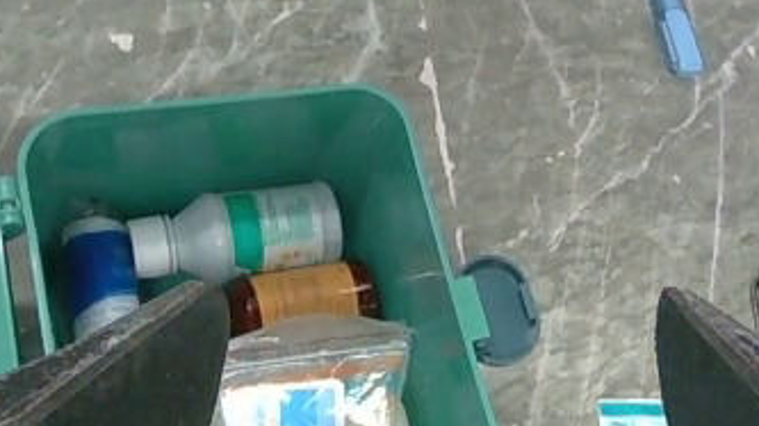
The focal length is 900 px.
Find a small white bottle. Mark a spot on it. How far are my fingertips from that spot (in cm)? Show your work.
Where the fingertips would meet: at (481, 310), depth ≈ 14.9 cm
Small white bottle: at (231, 235), depth ≈ 42.6 cm
Forward = object depth - fingertip depth = 42.6 - 14.9 = 27.7 cm
Right of the fingertips ≈ -11.7 cm
Down from the fingertips ≈ -0.1 cm
Straight-line distance = sqrt(forward^2 + right^2 + down^2) = sqrt(27.7^2 + (-11.7)^2 + (-0.1)^2) = 30.1 cm
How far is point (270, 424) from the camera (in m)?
0.366
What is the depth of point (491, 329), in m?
0.379
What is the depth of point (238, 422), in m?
0.364
